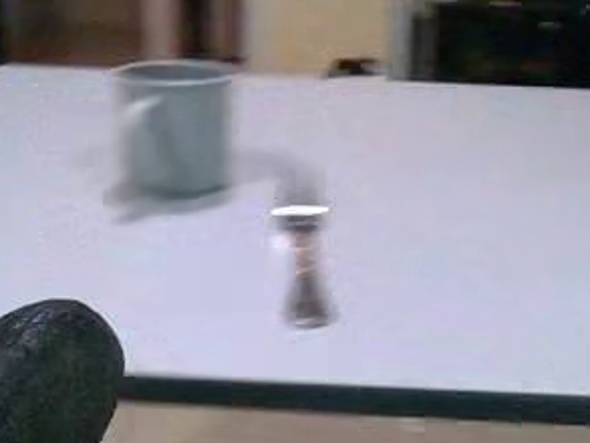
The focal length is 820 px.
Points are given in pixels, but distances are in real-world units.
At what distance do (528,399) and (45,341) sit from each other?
271mm

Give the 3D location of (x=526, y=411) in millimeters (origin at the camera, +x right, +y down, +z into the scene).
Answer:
(92, 76, 322)

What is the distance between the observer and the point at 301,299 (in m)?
0.390

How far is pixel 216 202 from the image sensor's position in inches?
20.25

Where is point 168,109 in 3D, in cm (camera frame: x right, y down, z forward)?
(-7.5, -6.5, 49.4)

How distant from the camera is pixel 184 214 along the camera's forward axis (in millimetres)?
491

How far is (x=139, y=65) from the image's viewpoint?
1.798 ft

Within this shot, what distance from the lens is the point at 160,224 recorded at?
0.476 metres

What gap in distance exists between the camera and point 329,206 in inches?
20.09

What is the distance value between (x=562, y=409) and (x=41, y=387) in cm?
28.1

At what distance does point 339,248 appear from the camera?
0.447 metres

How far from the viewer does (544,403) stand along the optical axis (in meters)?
0.319

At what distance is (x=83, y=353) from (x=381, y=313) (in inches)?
11.88

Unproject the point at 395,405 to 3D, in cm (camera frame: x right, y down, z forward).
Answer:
(4.0, 7.4, 32.4)

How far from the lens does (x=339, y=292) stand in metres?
0.398
